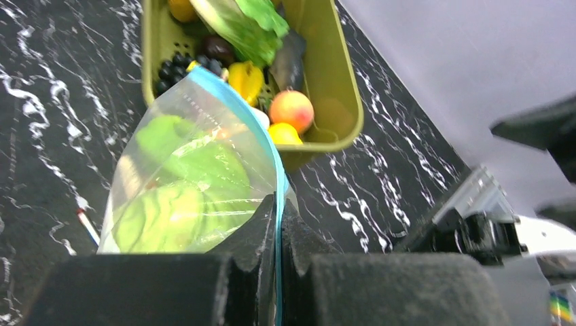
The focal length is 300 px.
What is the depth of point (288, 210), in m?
0.122
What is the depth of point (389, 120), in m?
0.671
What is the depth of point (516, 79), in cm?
59.9
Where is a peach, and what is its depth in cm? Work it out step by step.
Pixel: (291, 110)
Edges: (272, 102), (313, 118)
Apparent size = sqrt((313 - 272)^2 + (118 - 102)^2) = 44 px
Real size: about 7.1 cm
Distance = focal length * real size / apparent size = 300 * 7.1 / 44 = 48.4 cm
